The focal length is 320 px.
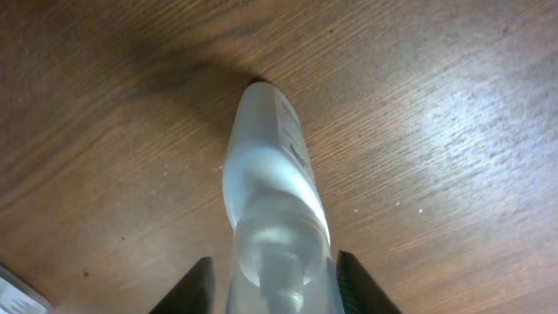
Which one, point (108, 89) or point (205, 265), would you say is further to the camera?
point (108, 89)

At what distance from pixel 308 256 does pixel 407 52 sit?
14.1cm

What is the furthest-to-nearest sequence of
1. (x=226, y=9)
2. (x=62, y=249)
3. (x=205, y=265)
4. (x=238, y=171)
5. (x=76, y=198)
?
(x=62, y=249) > (x=76, y=198) > (x=226, y=9) > (x=238, y=171) > (x=205, y=265)

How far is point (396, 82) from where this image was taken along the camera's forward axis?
18.8cm

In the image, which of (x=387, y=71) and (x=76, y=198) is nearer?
(x=387, y=71)

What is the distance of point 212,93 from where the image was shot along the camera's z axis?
18.7 centimetres

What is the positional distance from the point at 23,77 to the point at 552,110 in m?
0.31

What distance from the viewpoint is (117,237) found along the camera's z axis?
9.19 inches

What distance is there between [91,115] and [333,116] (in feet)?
0.48

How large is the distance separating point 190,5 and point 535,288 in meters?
0.33

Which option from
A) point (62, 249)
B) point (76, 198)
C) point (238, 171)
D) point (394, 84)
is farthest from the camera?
point (62, 249)

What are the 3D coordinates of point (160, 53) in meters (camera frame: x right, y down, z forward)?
(-0.066, -0.058, 0.175)

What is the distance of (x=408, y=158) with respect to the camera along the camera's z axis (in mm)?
211

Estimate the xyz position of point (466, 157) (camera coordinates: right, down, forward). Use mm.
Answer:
(120, 0, 212)

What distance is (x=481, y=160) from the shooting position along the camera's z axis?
0.701 feet

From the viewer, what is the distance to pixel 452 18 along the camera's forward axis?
17.3 cm

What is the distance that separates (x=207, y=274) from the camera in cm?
8.1

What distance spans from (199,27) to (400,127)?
0.13 m

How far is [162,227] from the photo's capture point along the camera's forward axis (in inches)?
9.06

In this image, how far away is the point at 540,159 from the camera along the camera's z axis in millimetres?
215

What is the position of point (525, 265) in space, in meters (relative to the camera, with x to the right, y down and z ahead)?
(0.191, 0.085, 0.258)

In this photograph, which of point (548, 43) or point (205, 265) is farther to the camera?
point (548, 43)
